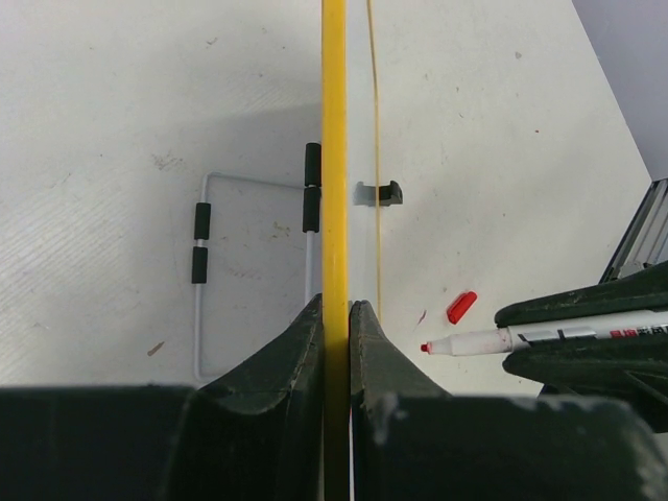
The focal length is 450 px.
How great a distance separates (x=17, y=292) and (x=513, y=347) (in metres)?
0.277

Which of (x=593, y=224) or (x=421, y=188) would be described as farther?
(x=593, y=224)

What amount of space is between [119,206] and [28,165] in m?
0.054

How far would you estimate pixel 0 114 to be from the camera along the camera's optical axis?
10.93 inches

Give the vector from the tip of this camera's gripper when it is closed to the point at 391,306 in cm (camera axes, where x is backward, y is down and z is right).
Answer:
(-26.6, 3.3, 5.1)

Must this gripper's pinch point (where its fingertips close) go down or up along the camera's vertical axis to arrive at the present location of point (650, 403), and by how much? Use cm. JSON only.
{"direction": "down", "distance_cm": 4.1}

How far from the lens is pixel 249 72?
1.191 feet

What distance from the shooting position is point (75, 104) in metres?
0.298

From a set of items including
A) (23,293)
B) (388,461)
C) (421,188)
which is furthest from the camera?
(421,188)

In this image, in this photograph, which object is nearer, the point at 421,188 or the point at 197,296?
the point at 197,296

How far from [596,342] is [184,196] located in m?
0.276

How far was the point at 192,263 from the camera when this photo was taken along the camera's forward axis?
32.6cm

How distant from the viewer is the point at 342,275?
11.4 cm

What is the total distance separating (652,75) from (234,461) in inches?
32.97

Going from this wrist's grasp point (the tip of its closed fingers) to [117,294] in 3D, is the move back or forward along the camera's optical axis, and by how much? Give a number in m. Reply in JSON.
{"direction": "forward", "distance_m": 0.152}

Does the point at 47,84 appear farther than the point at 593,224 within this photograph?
No

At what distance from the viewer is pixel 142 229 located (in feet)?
1.025

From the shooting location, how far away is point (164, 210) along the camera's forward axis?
0.321 meters

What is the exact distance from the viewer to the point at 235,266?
0.343 metres

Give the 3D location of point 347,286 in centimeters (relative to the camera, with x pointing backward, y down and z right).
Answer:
(-11.5, 0.9, 0.3)

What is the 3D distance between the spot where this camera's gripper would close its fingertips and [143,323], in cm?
20.7

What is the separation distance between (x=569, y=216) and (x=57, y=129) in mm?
566

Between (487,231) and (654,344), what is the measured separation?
36.6 centimetres

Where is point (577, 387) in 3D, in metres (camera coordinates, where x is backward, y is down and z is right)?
(-0.167, 0.053, 0.094)

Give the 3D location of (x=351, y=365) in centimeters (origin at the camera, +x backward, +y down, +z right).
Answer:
(-8.8, 2.2, 0.3)

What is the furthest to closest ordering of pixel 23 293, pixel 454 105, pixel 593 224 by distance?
pixel 593 224 > pixel 454 105 > pixel 23 293

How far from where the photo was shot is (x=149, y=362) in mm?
307
